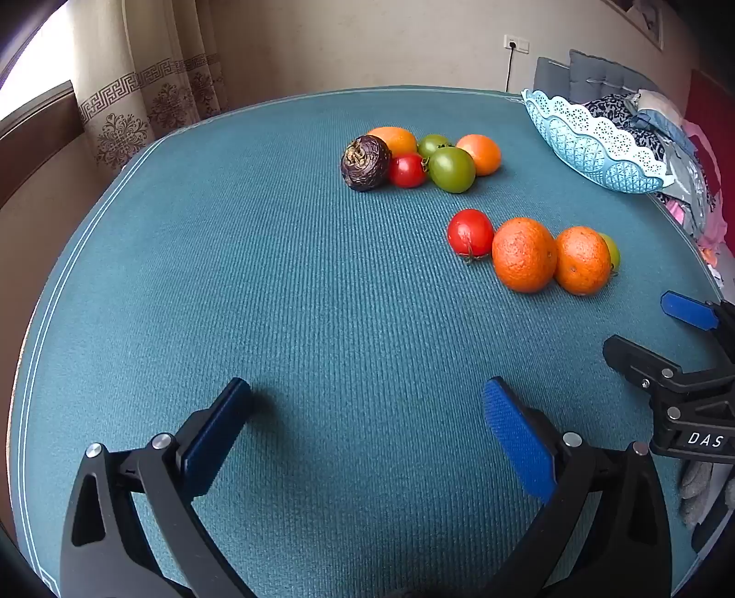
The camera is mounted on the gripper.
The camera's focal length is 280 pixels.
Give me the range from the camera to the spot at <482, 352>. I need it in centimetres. Close to 11.7cm.
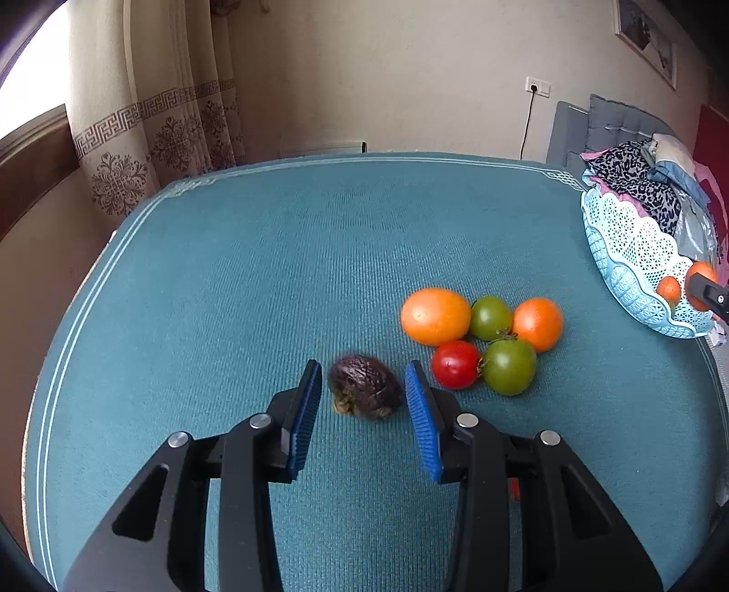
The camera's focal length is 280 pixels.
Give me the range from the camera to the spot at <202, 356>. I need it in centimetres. Close to 16.6cm.
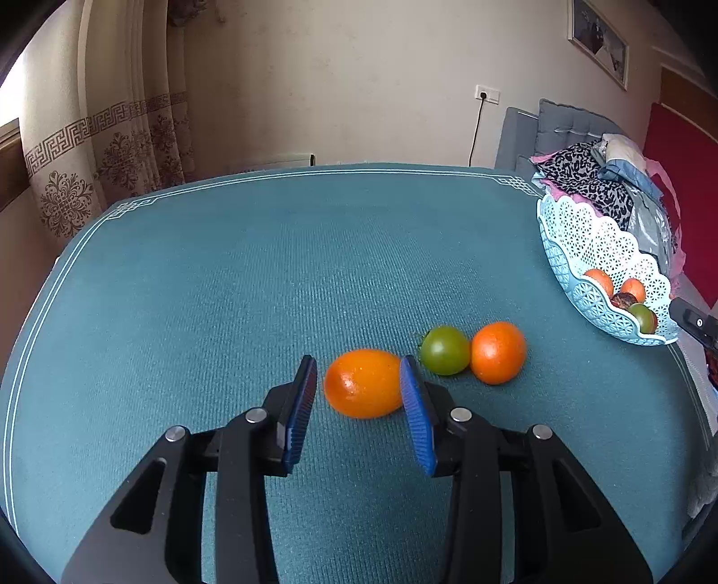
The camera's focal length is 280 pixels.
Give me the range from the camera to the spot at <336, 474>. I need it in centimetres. Close to 11.6cm.
